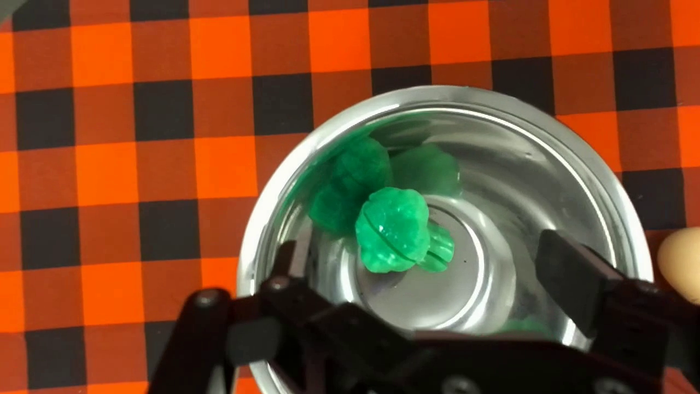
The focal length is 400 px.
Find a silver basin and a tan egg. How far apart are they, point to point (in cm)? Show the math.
Silver basin: at (538, 182), depth ≈ 22.2 cm
Tan egg: at (679, 249), depth ≈ 24.1 cm
Gap in the image plane ≈ 10.1 cm
Depth gap = 24.1 - 22.2 = 1.9 cm
Straight-line distance = sqrt(gap in the image plane^2 + depth gap^2) = sqrt(10.1^2 + 1.9^2) = 10.3 cm
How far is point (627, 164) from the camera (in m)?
0.270
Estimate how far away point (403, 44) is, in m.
0.273
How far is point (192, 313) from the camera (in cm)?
10.1
